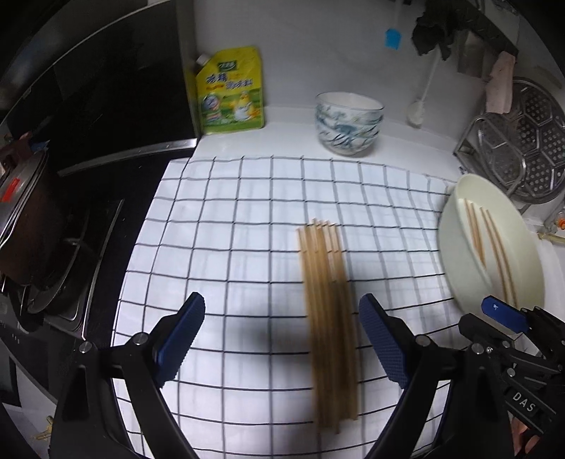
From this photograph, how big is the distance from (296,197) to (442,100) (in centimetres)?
46.5

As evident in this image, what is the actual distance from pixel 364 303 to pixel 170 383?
208 millimetres

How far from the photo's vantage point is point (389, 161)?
15.01 inches

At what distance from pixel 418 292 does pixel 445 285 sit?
57mm

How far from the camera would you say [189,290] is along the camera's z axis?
22.4cm

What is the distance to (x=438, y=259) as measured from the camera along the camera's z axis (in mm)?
265

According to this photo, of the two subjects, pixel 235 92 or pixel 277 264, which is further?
pixel 235 92

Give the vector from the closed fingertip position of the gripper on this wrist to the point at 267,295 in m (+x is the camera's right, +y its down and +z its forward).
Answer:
(-0.016, 0.029, 0.099)

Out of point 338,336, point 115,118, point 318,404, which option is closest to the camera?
point 318,404

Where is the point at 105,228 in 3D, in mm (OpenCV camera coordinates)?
(-284, -14, 263)

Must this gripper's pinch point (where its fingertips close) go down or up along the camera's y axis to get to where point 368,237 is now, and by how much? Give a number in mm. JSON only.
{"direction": "up", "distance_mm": 33}

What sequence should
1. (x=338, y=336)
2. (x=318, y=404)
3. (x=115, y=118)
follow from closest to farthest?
(x=318, y=404)
(x=338, y=336)
(x=115, y=118)

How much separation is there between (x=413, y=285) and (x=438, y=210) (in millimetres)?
176

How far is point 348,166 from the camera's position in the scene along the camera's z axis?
329 millimetres

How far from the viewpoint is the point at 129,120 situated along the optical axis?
30.2 cm

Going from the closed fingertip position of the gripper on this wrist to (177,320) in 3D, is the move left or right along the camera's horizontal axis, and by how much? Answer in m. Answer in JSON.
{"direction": "left", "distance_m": 0.045}

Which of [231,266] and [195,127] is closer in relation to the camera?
[231,266]

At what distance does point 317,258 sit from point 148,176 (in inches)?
12.74

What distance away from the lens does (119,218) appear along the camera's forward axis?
0.904 ft

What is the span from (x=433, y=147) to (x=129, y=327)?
0.73 meters

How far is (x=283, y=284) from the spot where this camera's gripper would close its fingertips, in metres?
0.11

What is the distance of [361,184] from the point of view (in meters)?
0.32

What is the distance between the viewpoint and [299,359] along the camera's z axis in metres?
0.19

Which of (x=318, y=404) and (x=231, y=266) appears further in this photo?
(x=231, y=266)

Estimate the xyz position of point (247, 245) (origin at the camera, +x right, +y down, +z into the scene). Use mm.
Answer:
(-42, 10, 261)

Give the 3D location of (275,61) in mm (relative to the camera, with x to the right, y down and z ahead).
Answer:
(-12, -334, 315)

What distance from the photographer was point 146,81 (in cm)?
24.5
